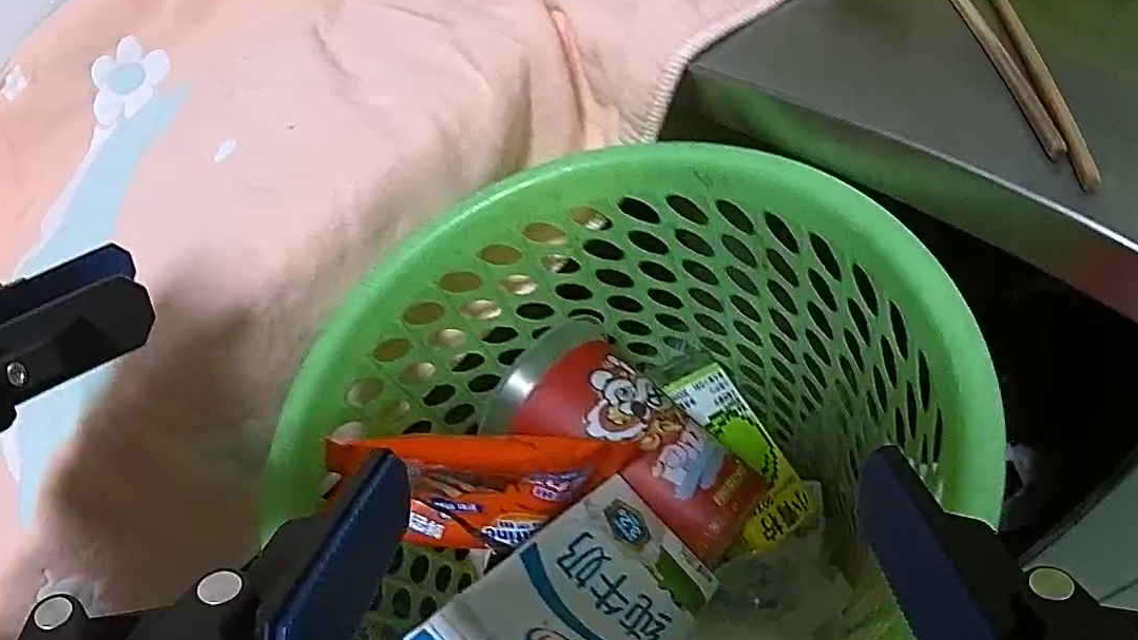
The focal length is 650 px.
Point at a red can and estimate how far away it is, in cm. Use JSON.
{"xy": [569, 385], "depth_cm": 27.7}
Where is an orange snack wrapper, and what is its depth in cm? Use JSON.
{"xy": [475, 489], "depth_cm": 23.3}
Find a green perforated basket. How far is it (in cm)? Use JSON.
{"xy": [763, 262], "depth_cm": 29.2}
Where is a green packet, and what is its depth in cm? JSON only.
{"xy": [697, 381], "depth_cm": 33.9}
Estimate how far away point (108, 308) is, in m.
0.117
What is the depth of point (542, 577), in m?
0.187
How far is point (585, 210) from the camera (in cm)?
30.7
